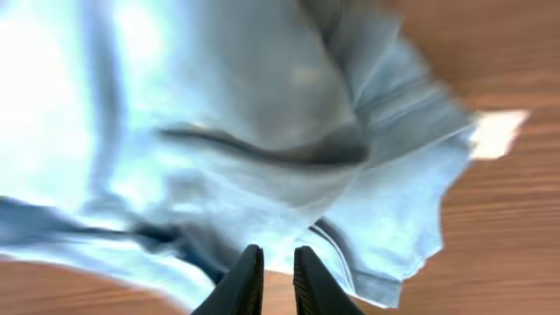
[request] Would the gripper have to move left or right to meet the light blue garment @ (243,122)?
[reply] left
[request] Compute the depth of the light blue garment in camera coordinates. I need it in inches. Digits only.
[reply] 4.9
[request] Report the light blue garment's offset above or below the gripper's aim line in the tool frame. I need it in inches. Digits only. Positive means up.
[reply] +1.3
